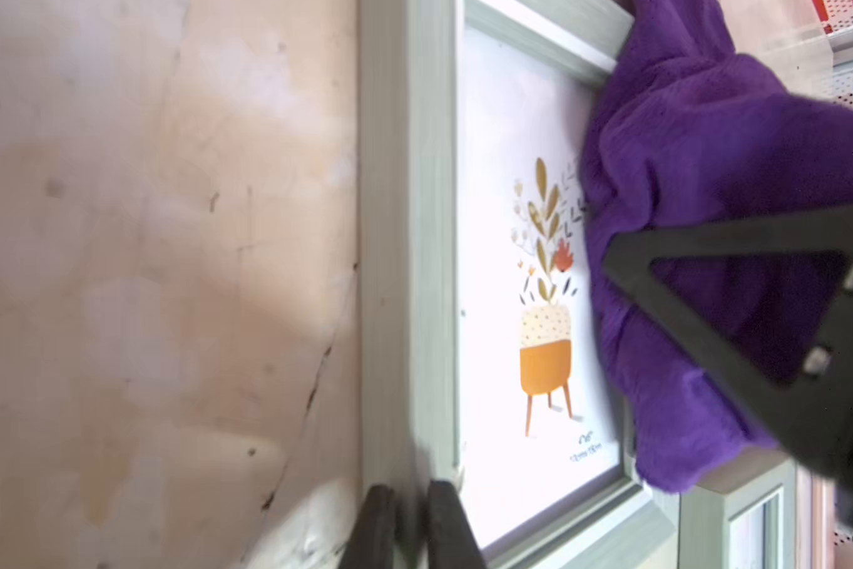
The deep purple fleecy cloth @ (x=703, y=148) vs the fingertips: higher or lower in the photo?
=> Higher
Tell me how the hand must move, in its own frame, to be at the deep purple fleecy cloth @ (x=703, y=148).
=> Right by 9.1 cm, up by 6.1 cm, forward by 6.8 cm
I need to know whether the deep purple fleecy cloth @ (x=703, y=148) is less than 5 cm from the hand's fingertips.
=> No
